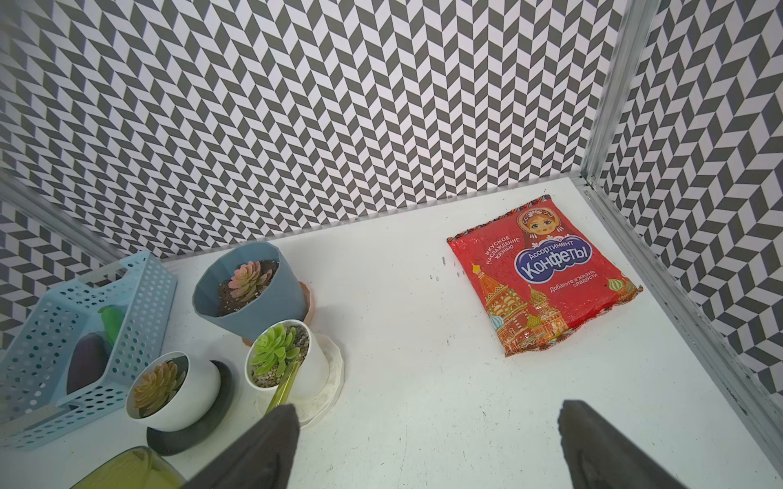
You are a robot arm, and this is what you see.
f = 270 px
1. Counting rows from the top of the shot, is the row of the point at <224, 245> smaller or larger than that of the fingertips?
The row number is smaller for the point at <224, 245>.
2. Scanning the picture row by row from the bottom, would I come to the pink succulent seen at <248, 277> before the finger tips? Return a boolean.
False.
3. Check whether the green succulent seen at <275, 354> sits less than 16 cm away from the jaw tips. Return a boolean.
false
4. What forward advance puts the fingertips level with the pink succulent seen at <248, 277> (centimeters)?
Roughly 30.6 cm.
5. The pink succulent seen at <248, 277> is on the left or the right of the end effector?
Easy: left.
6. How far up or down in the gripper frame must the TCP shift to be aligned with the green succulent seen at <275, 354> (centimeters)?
It's 18.9 cm down in the gripper's frame.
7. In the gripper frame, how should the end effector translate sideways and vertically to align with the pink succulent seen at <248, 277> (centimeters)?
Go 26.3 cm left and 13.4 cm down.
